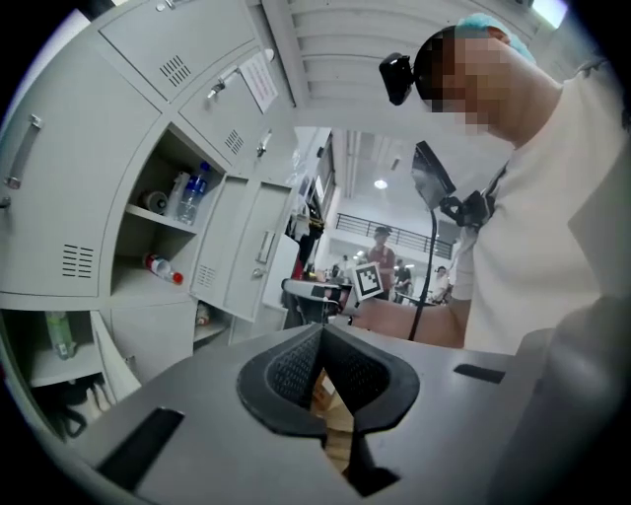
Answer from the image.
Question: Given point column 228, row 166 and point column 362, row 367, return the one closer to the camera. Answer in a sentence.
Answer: The nearer one is point column 362, row 367.

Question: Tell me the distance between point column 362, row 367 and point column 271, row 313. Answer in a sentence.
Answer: It's about 0.710 m.

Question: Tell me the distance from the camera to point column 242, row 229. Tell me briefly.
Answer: Depth: 0.414 m.

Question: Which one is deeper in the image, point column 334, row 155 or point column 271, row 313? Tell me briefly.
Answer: point column 334, row 155

